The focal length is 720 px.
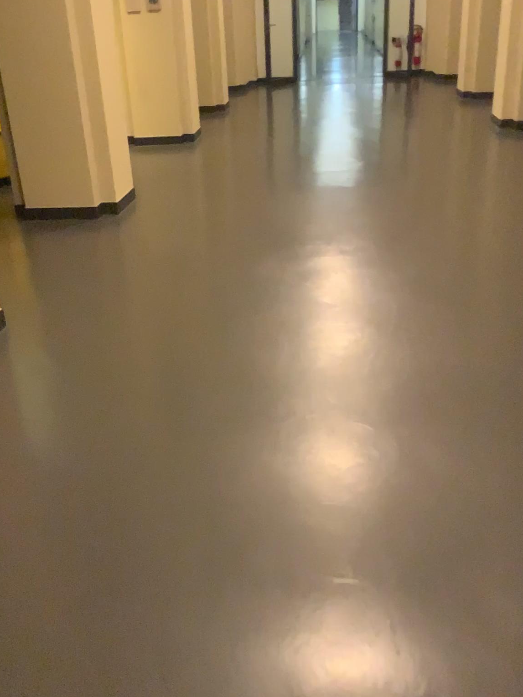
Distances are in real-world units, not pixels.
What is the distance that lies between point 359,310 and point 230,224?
170cm

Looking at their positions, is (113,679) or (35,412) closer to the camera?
(113,679)

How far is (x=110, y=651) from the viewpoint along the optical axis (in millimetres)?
1703

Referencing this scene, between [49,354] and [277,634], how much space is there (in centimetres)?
196

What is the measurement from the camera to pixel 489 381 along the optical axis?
9.35 ft

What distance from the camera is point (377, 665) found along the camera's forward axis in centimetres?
165

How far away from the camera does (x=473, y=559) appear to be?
76.9 inches

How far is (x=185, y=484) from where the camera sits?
2.31m

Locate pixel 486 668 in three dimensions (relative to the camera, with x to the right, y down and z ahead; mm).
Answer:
(503, 717, 1636)

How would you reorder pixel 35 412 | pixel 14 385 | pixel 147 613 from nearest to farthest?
pixel 147 613 < pixel 35 412 < pixel 14 385

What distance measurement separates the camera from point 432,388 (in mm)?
2825

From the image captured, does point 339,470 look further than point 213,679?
Yes

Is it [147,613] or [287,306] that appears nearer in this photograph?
[147,613]

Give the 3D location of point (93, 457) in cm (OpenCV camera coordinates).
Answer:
(-58, 38, 248)

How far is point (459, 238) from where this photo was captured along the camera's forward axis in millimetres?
4543

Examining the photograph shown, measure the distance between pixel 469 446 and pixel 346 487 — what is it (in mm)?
480

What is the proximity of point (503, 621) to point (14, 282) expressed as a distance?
329 centimetres

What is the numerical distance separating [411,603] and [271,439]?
0.86m

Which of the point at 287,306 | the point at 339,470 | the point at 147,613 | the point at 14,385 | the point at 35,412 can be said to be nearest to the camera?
the point at 147,613

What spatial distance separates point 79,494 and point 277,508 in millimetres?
637

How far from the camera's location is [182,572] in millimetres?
1942

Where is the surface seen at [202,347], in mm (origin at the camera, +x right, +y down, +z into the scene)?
(-266, -4, 3261)

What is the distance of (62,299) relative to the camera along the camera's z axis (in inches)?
154
